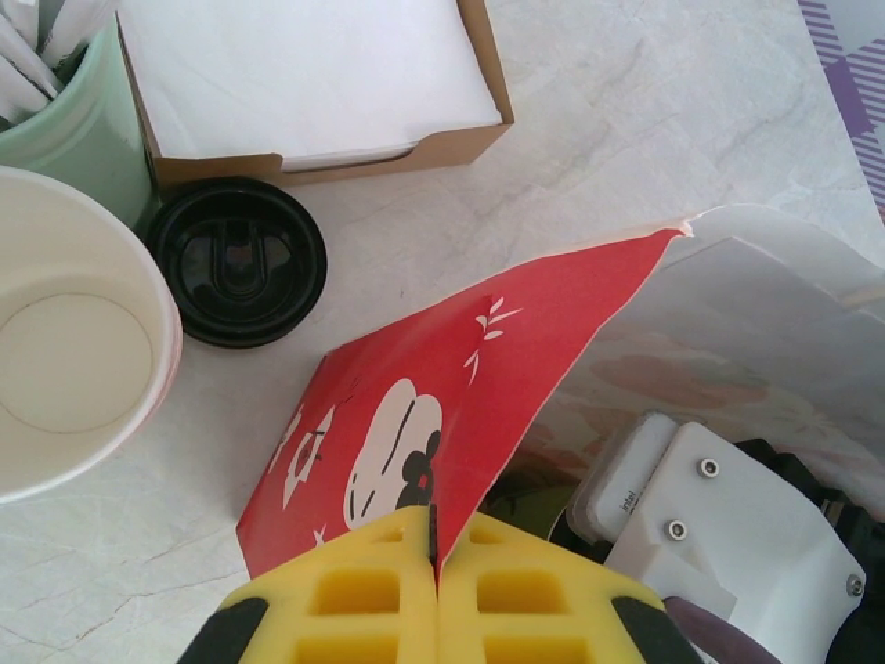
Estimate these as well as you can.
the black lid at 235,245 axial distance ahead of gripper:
221 millimeters
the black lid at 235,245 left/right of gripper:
left
